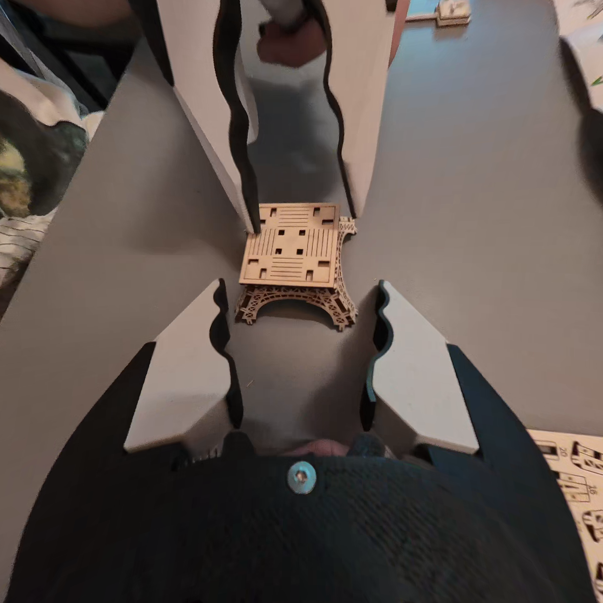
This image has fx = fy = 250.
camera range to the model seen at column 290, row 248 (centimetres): 12.7
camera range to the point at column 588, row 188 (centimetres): 15.9
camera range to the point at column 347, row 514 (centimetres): 4.5
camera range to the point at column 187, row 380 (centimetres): 7.4
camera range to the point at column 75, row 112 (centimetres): 25.9
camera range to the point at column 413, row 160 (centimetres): 17.8
